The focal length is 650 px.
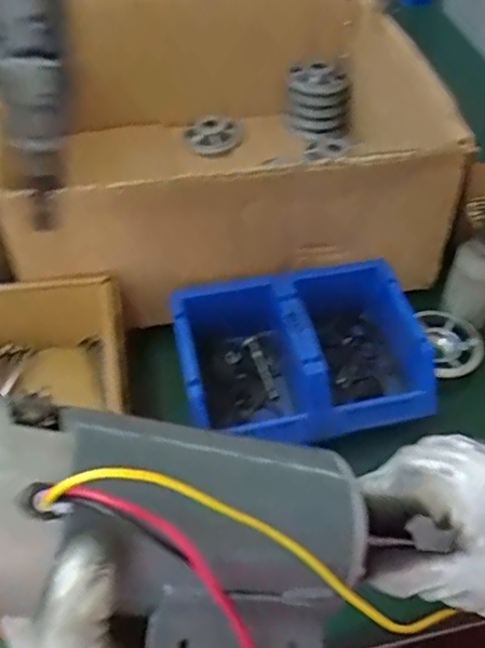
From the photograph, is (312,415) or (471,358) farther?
(471,358)

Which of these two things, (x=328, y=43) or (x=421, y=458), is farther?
(x=328, y=43)

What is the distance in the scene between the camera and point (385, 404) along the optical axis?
55.9 centimetres

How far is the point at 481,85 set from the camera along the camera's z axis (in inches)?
41.24

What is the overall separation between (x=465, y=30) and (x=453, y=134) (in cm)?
57.7

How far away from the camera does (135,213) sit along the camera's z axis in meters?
0.56

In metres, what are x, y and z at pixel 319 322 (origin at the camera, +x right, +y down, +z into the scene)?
(0.078, -0.002, 0.653)

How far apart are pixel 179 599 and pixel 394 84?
2.050 ft

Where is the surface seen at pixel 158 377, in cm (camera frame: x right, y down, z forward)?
(-8.4, 5.3, 64.8)

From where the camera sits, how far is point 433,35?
113.8 cm

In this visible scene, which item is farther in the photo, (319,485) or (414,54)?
(414,54)

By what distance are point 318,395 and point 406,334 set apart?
0.10m

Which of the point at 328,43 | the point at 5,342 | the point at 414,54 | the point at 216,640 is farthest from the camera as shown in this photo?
the point at 328,43

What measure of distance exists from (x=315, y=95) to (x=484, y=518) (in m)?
0.65

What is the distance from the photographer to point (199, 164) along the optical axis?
812 millimetres

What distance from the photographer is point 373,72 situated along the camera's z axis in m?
0.75

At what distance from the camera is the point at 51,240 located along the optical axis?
0.57 metres

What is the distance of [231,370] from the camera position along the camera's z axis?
2.036ft

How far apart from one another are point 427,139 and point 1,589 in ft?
1.91

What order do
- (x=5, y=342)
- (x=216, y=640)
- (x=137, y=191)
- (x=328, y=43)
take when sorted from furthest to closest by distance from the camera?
(x=328, y=43) → (x=5, y=342) → (x=137, y=191) → (x=216, y=640)

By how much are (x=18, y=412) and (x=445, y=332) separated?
0.49m

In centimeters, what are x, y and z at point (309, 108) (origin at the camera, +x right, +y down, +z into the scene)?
(8.7, -28.0, 83.6)

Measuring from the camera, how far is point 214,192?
1.800 ft
